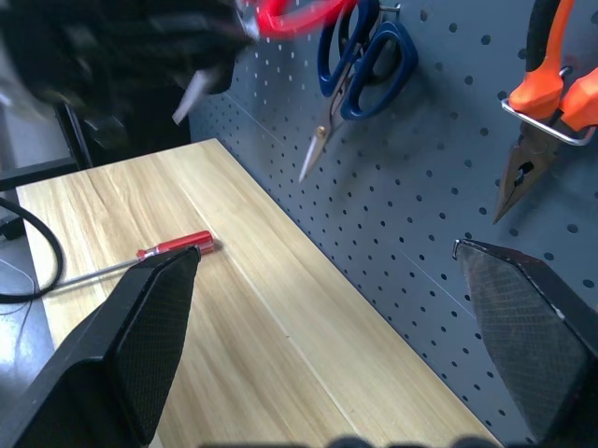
How far is point (x=595, y=195) from where the picture was taken? Answer in centimeters. Roughly is fine. Tell me briefly.
19 centimeters.
What's the depth of point (x=559, y=357) in this frame? Answer in centimeters. Roughly is fine. Answer in a sentence.
It's about 6 centimeters away.
Find the pliers. Give the pixel, then the depth in centimeters. Answer "NOT_FOUND" if you can't see it.
(x=551, y=84), 15 centimeters
